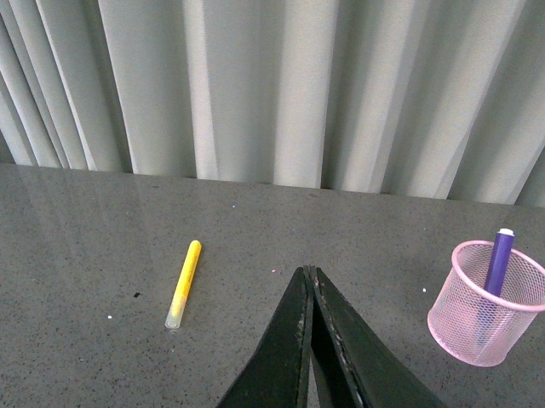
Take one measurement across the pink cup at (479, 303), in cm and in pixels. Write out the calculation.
True size ≈ 12.7 cm
Endpoints: (443, 349), (521, 252)
Size in pixels = sqrt((521 - 443)^2 + (349 - 252)^2) = 124 px
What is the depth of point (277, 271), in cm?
44.3
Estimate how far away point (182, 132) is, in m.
0.63
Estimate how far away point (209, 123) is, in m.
0.57
